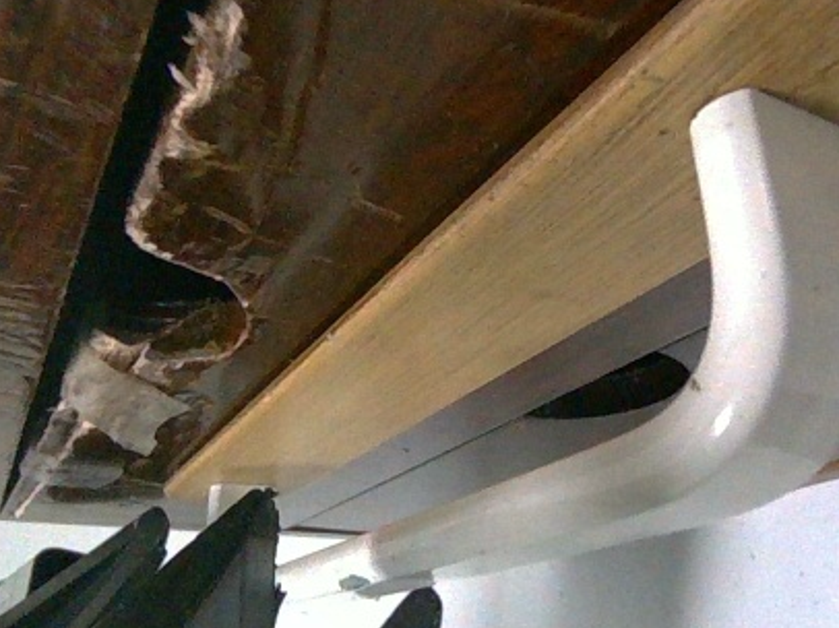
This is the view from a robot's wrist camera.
1. Lining up with the tan oval plate at column 678, row 155 — what's the left/right and up/down move for the gripper (centimetres)?
right by 0.6 cm; up by 4.6 cm
2. To point the jaws dead-on at the bar at column 780, row 325, how much should they move horizontally and vertically in the gripper's frame (centimetres)?
right by 1.1 cm; up by 4.0 cm
